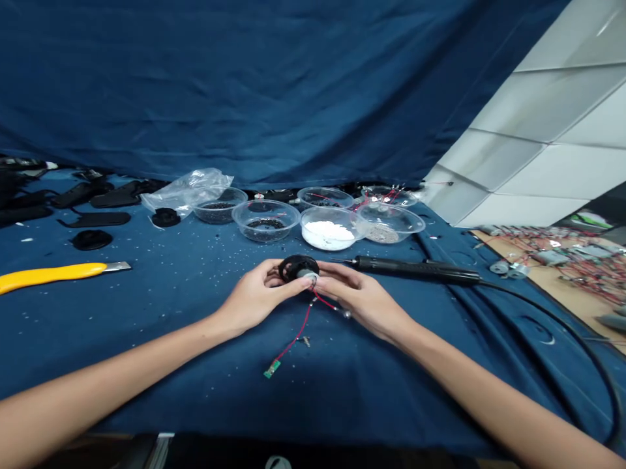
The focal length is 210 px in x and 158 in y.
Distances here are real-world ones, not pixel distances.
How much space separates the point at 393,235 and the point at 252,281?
0.379m

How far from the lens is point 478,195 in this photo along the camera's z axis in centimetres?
56.0

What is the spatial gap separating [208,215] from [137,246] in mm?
160

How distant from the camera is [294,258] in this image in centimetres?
29.4

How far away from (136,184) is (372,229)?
2.003 ft

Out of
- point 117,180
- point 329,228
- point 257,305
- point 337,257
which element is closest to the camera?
point 257,305

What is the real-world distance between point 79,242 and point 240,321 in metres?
0.376

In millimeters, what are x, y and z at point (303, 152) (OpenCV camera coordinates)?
(-24, -253, 482)

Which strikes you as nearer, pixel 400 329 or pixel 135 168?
pixel 400 329

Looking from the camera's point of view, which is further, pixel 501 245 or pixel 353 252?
pixel 501 245

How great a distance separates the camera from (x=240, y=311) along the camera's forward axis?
8.19 inches

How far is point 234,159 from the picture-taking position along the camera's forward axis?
0.490 meters

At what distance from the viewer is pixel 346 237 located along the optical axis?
0.455m

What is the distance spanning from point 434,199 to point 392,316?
0.588 m

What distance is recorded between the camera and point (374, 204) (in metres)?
0.572

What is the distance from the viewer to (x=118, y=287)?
0.865 ft

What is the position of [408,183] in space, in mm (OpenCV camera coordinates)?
(268, -197, 659)

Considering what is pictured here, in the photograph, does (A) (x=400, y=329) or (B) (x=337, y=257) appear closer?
(A) (x=400, y=329)

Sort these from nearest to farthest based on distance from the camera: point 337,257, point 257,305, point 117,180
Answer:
point 257,305 → point 337,257 → point 117,180

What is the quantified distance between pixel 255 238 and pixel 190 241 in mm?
131

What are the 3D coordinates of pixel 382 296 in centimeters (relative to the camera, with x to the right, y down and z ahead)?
(7.8, 9.5, 25.7)

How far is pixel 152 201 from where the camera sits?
1.478 ft

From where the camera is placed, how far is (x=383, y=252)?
1.522 ft
